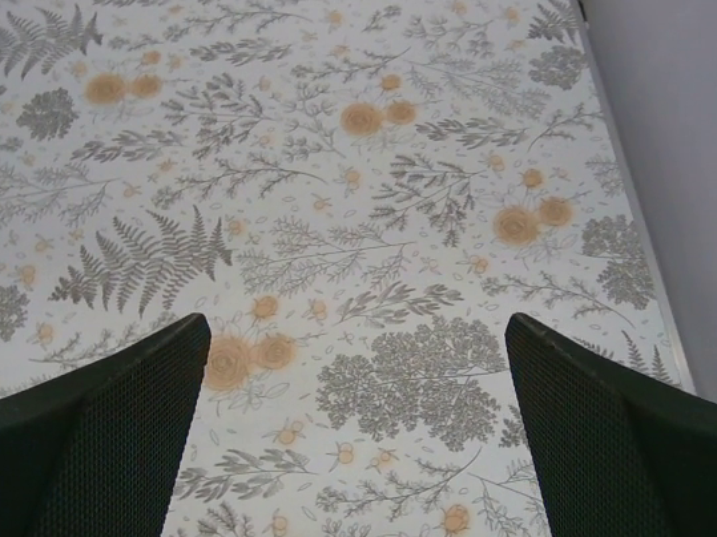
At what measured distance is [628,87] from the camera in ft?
1.754

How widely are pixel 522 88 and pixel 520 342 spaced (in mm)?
458

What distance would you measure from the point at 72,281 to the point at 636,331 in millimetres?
483

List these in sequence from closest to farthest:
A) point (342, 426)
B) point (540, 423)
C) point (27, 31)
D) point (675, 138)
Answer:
point (540, 423) → point (342, 426) → point (675, 138) → point (27, 31)

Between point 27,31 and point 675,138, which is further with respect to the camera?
point 27,31

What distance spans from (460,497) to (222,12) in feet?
1.752

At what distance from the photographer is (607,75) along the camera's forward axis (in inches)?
22.53

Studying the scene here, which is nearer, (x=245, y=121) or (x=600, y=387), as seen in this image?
(x=600, y=387)

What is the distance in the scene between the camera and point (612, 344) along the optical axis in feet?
1.420

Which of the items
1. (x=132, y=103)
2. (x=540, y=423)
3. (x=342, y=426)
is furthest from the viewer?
(x=132, y=103)

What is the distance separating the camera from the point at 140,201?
0.478 m

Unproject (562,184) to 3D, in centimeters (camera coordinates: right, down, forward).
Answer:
(19.1, -7.9, 48.8)

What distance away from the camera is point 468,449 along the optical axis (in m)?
0.403

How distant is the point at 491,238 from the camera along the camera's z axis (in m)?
0.467

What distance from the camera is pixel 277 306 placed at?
17.42 inches

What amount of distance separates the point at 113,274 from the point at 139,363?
0.385m

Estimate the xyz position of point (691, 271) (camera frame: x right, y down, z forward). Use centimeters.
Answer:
(29.1, 0.3, 45.3)

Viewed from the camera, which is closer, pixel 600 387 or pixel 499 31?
pixel 600 387

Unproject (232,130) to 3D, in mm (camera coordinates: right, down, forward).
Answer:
(-123, -134, 507)

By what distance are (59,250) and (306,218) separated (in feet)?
0.722

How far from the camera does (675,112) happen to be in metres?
0.466

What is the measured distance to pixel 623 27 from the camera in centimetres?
54.0

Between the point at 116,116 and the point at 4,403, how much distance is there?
496 mm
